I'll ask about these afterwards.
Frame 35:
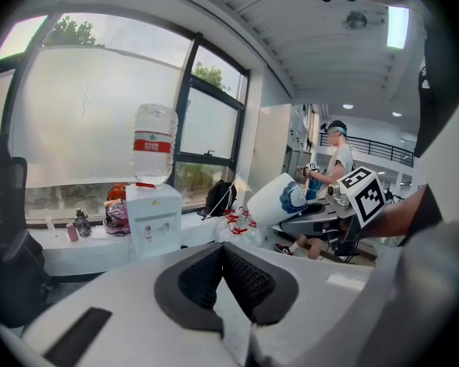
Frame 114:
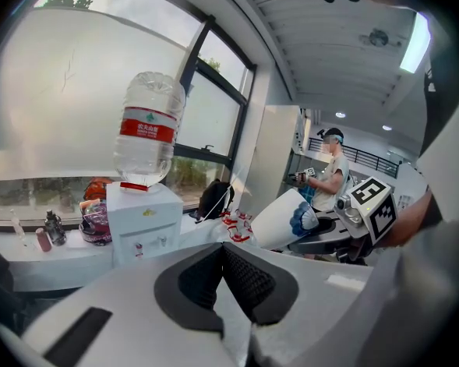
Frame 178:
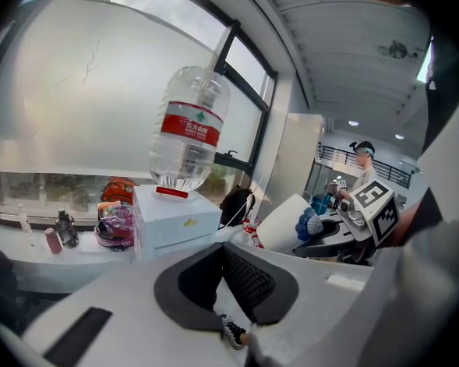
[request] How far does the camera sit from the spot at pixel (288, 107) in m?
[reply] The camera's distance to the spot at pixel (288, 107) comes out to 1.28 metres.
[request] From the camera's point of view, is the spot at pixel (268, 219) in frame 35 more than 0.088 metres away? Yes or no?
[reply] Yes.
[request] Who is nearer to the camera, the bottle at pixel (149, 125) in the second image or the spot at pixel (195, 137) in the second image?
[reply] Of the bottle at pixel (149, 125) in the second image and the spot at pixel (195, 137) in the second image, the lower depth value goes to the bottle at pixel (149, 125) in the second image.
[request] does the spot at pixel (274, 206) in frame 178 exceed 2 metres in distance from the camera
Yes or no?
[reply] No.
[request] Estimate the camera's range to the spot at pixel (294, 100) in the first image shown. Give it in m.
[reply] The spot at pixel (294, 100) in the first image shown has a depth from the camera of 2.10 metres.
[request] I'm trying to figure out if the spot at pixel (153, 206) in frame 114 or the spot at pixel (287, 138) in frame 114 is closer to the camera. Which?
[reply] For the spot at pixel (153, 206) in frame 114 versus the spot at pixel (287, 138) in frame 114, closer to the camera is the spot at pixel (153, 206) in frame 114.
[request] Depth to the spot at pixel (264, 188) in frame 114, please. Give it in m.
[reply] Measured from the camera, the spot at pixel (264, 188) in frame 114 is 1.35 metres away.
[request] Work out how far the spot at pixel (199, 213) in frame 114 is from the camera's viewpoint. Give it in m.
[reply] The photo places the spot at pixel (199, 213) in frame 114 at a depth of 1.25 metres.
